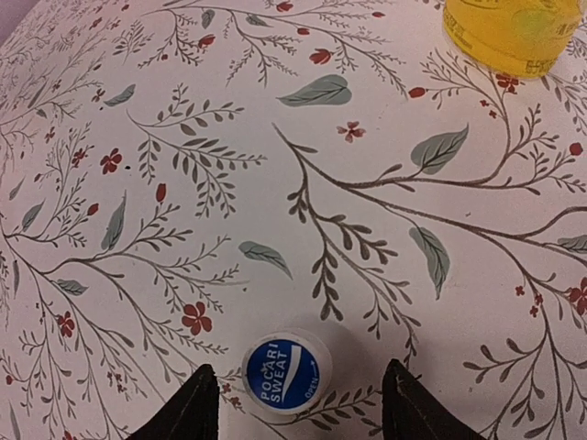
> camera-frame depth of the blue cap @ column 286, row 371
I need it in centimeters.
9.3 centimeters
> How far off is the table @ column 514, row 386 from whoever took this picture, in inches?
3.4 inches
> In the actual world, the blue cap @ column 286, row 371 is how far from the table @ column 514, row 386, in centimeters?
8.7 centimeters
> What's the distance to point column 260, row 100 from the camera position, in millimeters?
144 millimeters
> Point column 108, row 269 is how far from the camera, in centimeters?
13.6 centimeters
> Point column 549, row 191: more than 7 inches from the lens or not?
no
